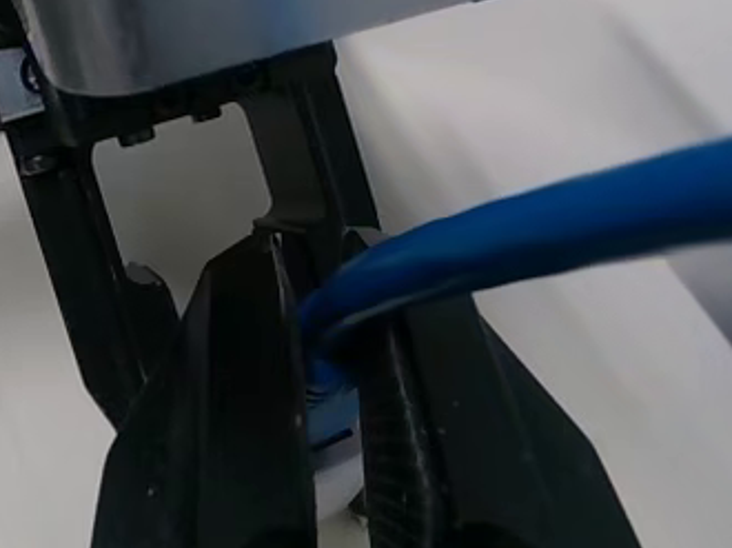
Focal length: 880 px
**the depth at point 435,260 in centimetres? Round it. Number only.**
7

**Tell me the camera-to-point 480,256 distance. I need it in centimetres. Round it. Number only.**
6

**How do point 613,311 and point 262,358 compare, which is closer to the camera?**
point 262,358

